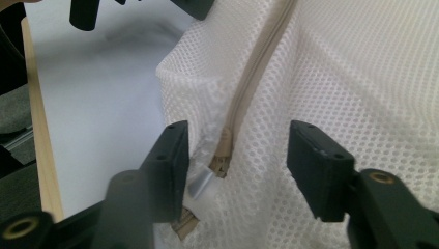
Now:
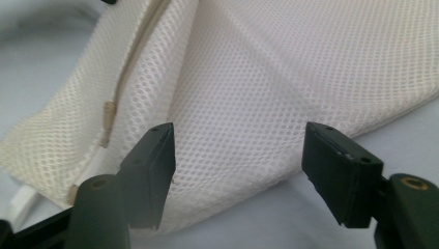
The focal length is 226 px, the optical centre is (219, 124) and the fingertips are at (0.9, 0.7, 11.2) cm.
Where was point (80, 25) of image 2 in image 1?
[162, 40]
